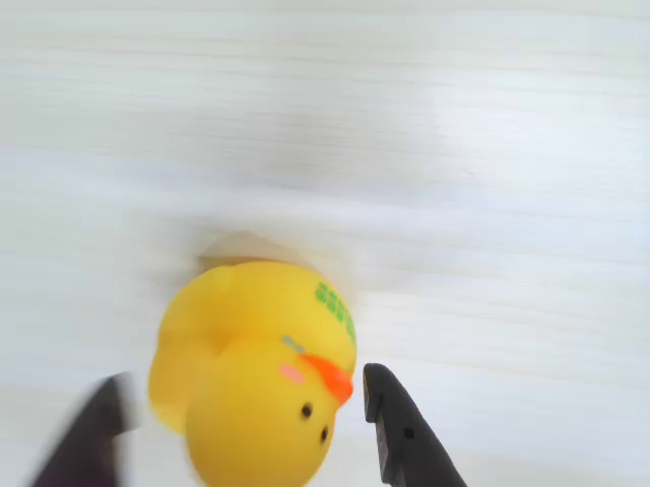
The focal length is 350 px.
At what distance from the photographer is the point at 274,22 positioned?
11.0 centimetres

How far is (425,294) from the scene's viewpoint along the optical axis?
12.6cm

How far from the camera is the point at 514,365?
0.128 metres

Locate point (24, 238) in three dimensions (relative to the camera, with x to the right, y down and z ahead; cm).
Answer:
(-10.8, -1.1, 14.0)

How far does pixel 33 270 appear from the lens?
0.143m

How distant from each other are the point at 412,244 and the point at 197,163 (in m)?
0.080

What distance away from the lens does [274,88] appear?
4.52 inches

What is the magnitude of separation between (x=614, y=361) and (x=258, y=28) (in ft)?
0.540

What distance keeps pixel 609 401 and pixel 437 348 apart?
0.065 metres

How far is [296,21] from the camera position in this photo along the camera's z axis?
0.109 m

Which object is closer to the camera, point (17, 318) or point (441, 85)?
point (441, 85)

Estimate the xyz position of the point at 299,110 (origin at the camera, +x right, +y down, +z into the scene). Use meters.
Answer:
(0.001, -0.051, 0.116)

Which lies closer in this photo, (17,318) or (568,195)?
(568,195)

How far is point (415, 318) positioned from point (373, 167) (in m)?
0.056

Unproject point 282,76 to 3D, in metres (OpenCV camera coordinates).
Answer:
(-0.004, -0.061, 0.114)

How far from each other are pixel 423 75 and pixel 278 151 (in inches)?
1.97

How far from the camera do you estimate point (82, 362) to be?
152mm

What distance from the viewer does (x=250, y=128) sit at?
11.9 centimetres

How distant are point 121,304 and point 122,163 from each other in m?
0.055

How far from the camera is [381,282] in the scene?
12.7 centimetres
